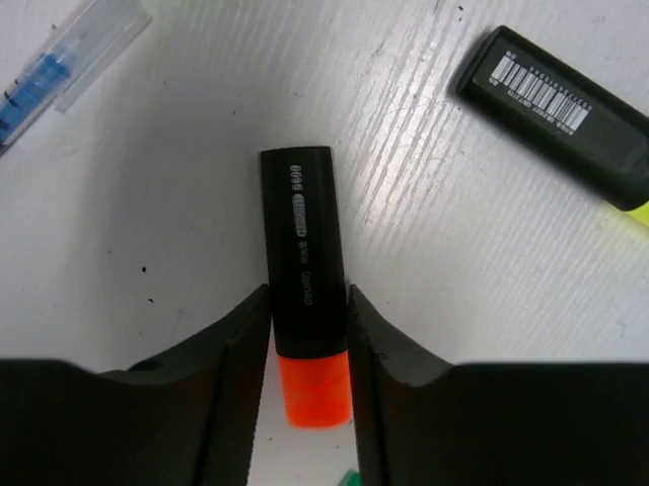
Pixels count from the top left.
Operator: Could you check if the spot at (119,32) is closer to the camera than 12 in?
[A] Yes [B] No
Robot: A
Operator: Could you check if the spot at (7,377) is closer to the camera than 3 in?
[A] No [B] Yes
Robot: B
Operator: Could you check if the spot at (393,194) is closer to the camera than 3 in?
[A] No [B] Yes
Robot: A
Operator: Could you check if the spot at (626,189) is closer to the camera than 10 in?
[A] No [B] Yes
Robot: B
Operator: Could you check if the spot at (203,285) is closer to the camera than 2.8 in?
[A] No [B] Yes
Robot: A
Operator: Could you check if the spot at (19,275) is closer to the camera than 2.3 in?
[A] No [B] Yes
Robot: A
